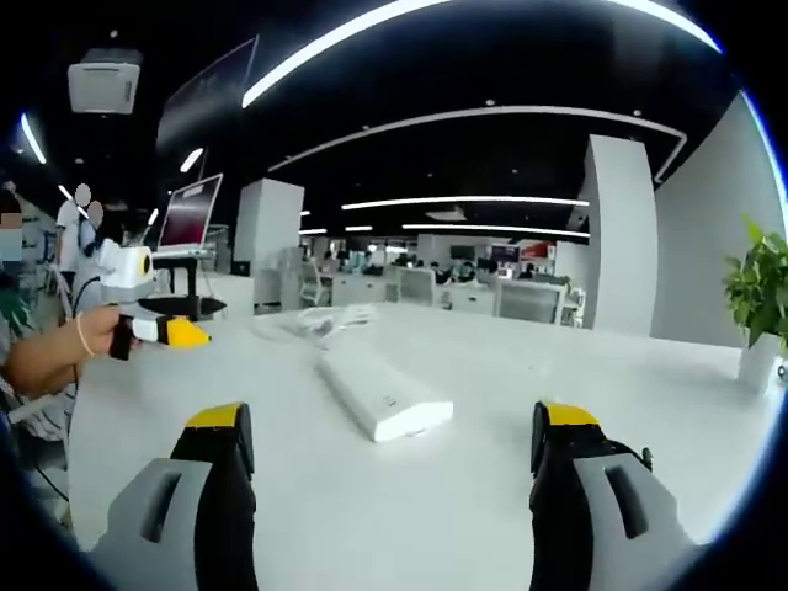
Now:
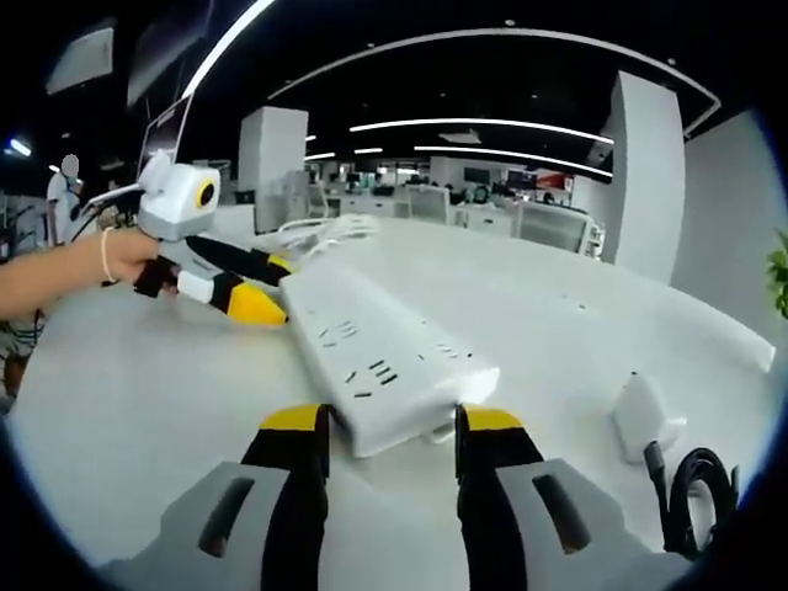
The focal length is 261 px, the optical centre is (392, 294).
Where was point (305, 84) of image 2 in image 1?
[303, 161]
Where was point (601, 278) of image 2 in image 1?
[559, 341]
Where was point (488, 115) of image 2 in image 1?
[472, 192]
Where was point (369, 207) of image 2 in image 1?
[361, 288]
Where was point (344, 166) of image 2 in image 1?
[334, 243]
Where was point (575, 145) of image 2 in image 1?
[555, 213]
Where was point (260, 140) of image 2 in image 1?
[258, 212]
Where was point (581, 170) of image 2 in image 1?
[562, 236]
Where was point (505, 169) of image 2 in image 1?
[489, 244]
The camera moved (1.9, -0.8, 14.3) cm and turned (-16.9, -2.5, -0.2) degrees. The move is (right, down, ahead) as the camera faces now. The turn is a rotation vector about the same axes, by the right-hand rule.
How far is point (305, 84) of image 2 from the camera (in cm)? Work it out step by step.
In image 1: (303, 161)
Lens distortion: too large to triangulate
Estimated depth ~ 305.7 cm
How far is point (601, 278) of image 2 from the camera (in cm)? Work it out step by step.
In image 1: (559, 341)
Lens distortion: too large to triangulate
Estimated depth ~ 48.1 cm
